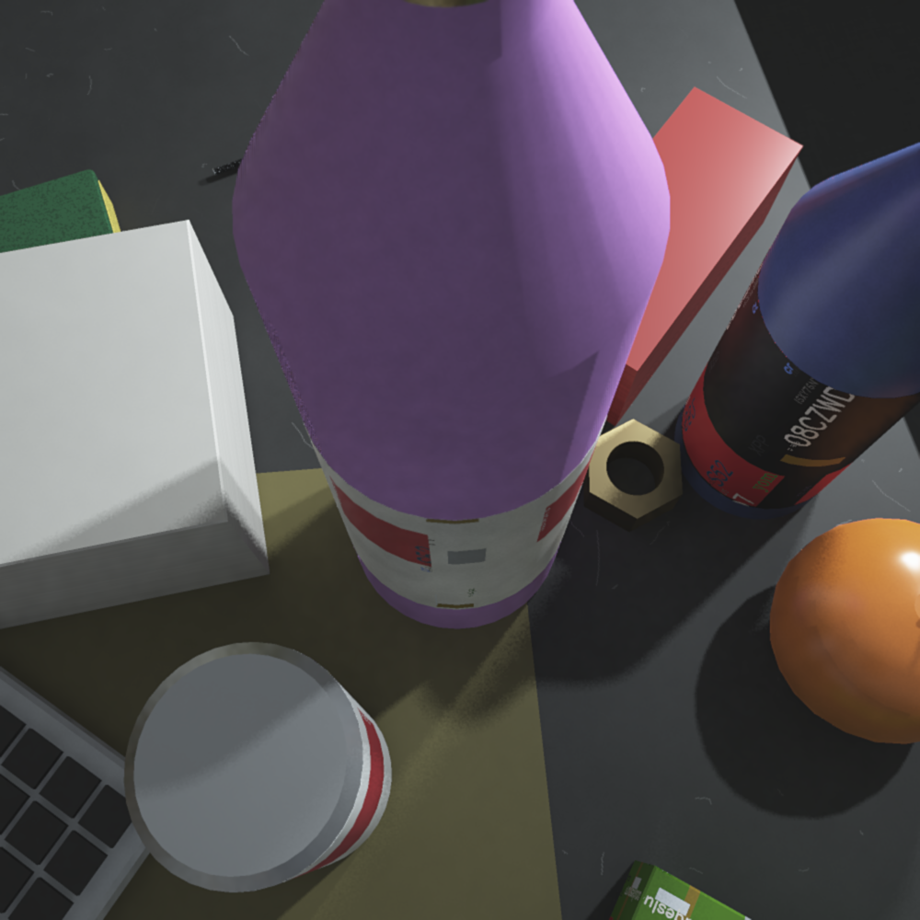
**Question:** Quick one: how much further out is the can at (253, 769) than the point at (549, 388)?
Options: 38 millimeters | 76 millimeters
**Answer:** 76 millimeters

**Question:** Quick one: how much further out is the point at (484, 727) than the point at (117, 544)?
Options: 53 millimeters | 23 millimeters | 79 millimeters | 35 millimeters
**Answer:** 53 millimeters

**Question:** Quick one: how much further out is the nut at (649, 454) than the point at (282, 136)?
Options: 245 millimeters | 481 millimeters
**Answer:** 245 millimeters

**Question:** Quick one: how much further out is the point at (728, 132) than the point at (456, 466)?
Options: 823 millimeters | 203 millimeters | 408 millimeters
**Answer:** 203 millimeters

**Question:** What is the distance between the camera and the point at (19, 239)?
Options: 429 millimeters | 126 millimeters | 232 millimeters
**Answer:** 429 millimeters

